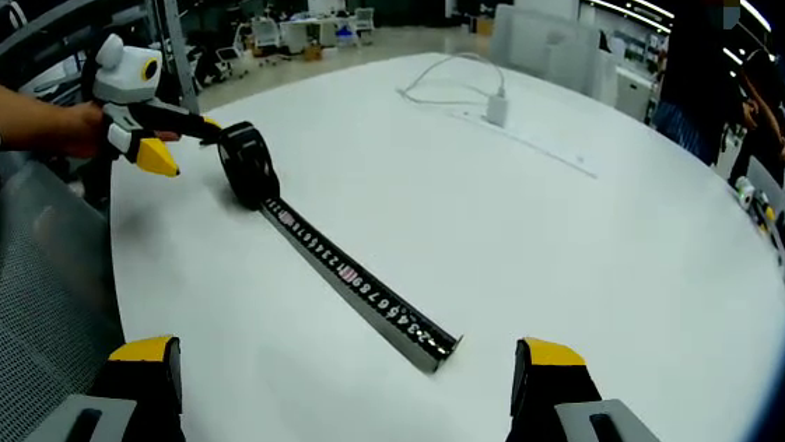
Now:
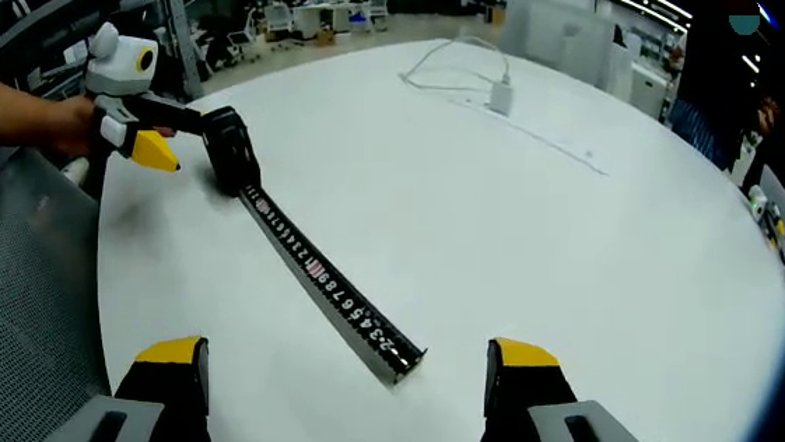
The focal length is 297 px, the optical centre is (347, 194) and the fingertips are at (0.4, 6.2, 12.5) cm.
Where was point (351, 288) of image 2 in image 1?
[386, 289]
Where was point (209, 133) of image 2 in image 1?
[228, 147]
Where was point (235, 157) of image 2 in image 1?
[256, 171]
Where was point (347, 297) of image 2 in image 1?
[382, 297]
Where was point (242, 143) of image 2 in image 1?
[263, 158]
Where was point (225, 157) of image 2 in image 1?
[243, 171]
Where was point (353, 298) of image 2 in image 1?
[388, 298]
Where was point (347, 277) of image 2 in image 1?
[380, 280]
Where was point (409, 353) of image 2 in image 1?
[445, 343]
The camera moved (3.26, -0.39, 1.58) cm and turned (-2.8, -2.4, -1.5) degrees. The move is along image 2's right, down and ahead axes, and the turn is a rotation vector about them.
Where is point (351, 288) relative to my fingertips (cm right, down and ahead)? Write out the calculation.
Match in image 1: (386, 289)
Lens distortion: small
Corrected for the turn = (386, 289) rotated by (2.8, 2.4, 1.5) degrees = (396, 275)
Parallax in x = 396 - 351 = 45 px
Pixels from centre = 396 - 347 = 49 px
Depth = (focal length * move right - pixels from centre * move ahead) / parallax = (297 * 3.26 - 49 * 1.58) / 45 = (968.22 - 77.42) / 45 = 890.8 / 45 = 19.8 cm
Right of the camera ≈ 0.3 cm
Down from the camera ≈ 6.5 cm
Offset = (right, down, depth) - fingertips = (0.3, 6.5, 19.8) - (0.4, 6.2, 12.5) = (-0.1, 0.3, 7.3) cm
Between the fingers? no
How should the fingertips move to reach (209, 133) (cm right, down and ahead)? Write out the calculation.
Match in image 1: (228, 147)
Lens distortion: too large to triangulate
Depth ≈ 28.2 cm
Right of the camera ≈ -14.4 cm
Down from the camera ≈ -6.4 cm
Offset = (right, down, depth) - fingertips = (-14.4, -6.4, 28.2) - (0.4, 6.2, 12.5) = (-14.8, -12.6, 15.7) cm
Between the fingers? no
